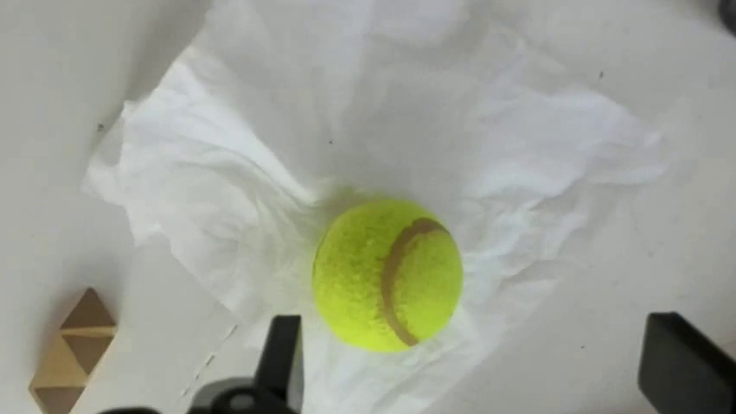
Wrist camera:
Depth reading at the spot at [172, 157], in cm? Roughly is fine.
It's 27 cm away.
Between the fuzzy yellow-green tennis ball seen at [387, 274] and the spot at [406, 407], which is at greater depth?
The spot at [406, 407], I'd say.
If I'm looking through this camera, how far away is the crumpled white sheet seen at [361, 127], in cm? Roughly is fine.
It's about 28 cm away.
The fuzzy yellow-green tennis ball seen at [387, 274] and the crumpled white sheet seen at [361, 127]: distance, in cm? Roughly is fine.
Just about 7 cm.
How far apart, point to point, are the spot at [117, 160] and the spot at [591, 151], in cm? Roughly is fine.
Approximately 21 cm.
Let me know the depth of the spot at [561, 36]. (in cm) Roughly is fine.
Roughly 28 cm from the viewpoint.
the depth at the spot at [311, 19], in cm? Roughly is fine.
I'd say 27 cm.
